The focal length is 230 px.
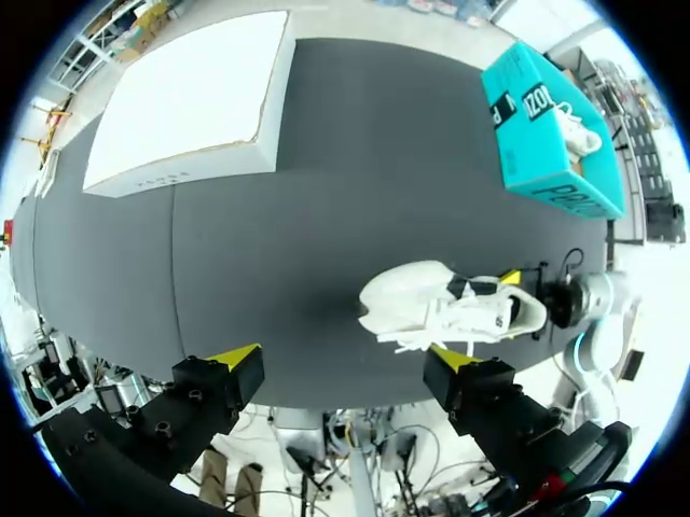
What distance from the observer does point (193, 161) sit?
21.5 centimetres

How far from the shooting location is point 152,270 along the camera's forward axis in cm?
29.6

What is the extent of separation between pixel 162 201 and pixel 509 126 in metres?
0.63

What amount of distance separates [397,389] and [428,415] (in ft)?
2.85

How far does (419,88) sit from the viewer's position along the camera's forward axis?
30.1 centimetres

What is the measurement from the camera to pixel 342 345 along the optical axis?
33.4 cm

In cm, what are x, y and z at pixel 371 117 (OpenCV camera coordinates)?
(4.0, -22.9, 30.2)

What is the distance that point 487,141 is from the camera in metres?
0.32

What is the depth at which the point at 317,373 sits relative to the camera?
13.22 inches

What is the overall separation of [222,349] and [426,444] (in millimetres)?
1163

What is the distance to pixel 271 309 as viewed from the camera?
320 millimetres

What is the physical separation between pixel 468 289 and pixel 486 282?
0.04 metres

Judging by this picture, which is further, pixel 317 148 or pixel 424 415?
pixel 424 415

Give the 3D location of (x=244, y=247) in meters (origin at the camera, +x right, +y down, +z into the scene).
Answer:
(-0.147, -0.025, 0.307)

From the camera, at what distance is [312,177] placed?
1.001 ft

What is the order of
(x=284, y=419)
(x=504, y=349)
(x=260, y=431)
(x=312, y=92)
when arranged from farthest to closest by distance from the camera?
1. (x=260, y=431)
2. (x=284, y=419)
3. (x=504, y=349)
4. (x=312, y=92)

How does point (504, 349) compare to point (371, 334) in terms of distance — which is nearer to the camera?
point (371, 334)

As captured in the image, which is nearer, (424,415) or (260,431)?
(424,415)

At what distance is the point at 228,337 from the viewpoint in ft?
1.05

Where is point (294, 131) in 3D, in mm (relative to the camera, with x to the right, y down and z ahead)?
(-76, -199, 295)

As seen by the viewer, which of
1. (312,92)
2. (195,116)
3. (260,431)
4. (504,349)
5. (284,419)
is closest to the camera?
(195,116)

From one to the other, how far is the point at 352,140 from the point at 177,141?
244 mm
